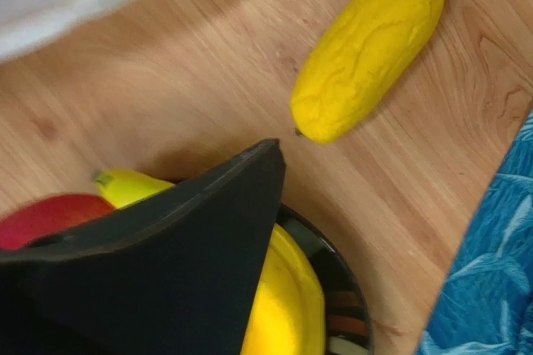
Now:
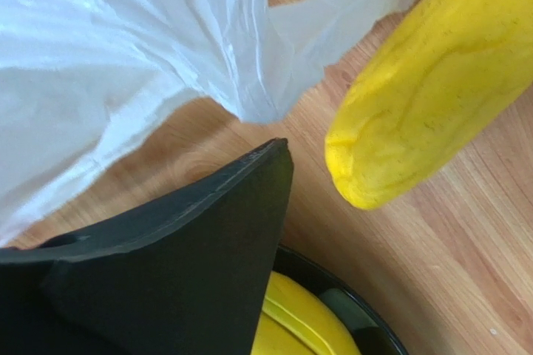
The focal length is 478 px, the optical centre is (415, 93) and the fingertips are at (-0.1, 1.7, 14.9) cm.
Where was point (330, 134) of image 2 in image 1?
[298, 93]
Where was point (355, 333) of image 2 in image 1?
[310, 258]
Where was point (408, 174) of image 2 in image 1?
[358, 107]
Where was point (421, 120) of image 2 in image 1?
[366, 69]
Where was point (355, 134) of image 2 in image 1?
[319, 88]
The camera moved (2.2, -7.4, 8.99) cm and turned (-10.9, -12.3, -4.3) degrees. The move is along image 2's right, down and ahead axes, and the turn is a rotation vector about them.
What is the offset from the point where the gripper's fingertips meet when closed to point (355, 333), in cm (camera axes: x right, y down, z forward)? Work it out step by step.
In image 1: (310, 258)
Lens distortion: small
With the camera's turn undone = (310, 258) rotated by (10.9, 12.3, 4.3) degrees = (409, 154)
Parallax in y = 154 - 333 = -179 px
Pixels from centre = 154 - 93 = 61 px
Depth = (focal length × move down - pixels from centre × move ahead) / parallax = (478 × (-7.4) - 61 × 8.99) / (-179) = (-3537.2 - 548.39) / (-179) = -4085.59 / (-179) = 22.8 cm
Right of the camera ≈ -2.9 cm
Down from the camera ≈ 11.6 cm
From the fingertips = (right, down, depth) - fingertips = (-2.9, 11.6, 22.8) - (-0.1, 1.7, 14.9) = (-2.8, 9.9, 7.9) cm
Between the fingers? no
